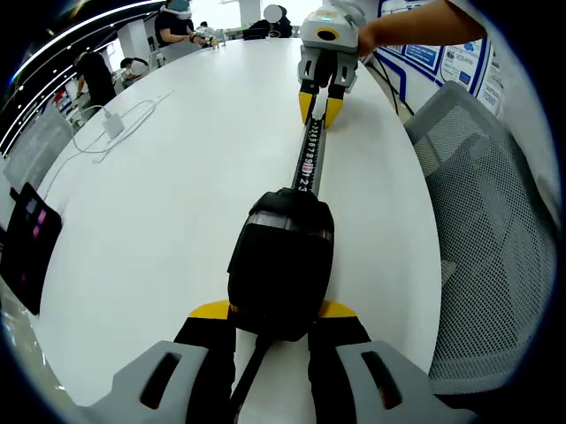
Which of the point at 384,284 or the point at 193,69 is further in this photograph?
the point at 193,69

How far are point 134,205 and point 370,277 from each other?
11.01 inches

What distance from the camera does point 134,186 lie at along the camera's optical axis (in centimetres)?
20.7

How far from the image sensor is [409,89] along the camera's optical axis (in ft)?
5.88

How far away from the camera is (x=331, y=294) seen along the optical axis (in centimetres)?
14.2

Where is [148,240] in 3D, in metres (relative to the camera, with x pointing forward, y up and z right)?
(0.167, -0.029, -0.140)

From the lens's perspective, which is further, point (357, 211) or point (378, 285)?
point (357, 211)

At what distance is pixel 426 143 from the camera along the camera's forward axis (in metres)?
0.24

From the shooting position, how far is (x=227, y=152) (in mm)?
231

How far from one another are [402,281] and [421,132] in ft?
0.95

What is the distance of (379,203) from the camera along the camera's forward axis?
188 millimetres

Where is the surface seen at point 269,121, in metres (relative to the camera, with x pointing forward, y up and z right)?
(0.267, 0.145, -0.012)

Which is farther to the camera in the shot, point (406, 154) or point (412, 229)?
point (406, 154)

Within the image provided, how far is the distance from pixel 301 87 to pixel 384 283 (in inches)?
10.56

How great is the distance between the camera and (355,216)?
0.18m

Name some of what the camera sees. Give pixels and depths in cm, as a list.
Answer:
- case (281, 256): 6.8 cm

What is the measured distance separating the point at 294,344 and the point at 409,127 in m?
0.40

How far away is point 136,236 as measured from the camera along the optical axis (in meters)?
0.17
